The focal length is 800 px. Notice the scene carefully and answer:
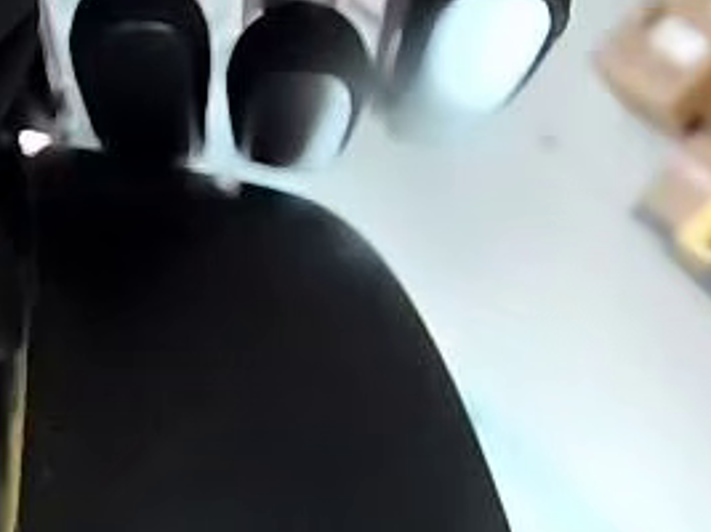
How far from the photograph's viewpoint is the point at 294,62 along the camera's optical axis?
0.115m

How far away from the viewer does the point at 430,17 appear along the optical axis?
0.119 meters

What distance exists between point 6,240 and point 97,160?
0.059ft

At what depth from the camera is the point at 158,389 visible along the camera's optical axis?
0.247 feet

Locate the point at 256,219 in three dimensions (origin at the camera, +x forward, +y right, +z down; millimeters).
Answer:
(91, -11, -5)

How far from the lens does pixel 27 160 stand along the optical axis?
0.096 m

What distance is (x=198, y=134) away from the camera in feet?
0.365

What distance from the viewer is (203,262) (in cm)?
8.6

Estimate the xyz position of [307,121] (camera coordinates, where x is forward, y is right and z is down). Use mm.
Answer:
(121, -7, -22)

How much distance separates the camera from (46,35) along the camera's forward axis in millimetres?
105

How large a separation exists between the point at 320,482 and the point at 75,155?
4.9 centimetres

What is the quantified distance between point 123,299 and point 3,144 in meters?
0.028

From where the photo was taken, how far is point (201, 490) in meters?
0.070

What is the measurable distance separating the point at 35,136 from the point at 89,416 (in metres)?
0.055

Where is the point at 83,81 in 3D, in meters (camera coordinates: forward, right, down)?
(0.100, -0.035, -0.024)

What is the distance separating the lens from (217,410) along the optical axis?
0.075 metres
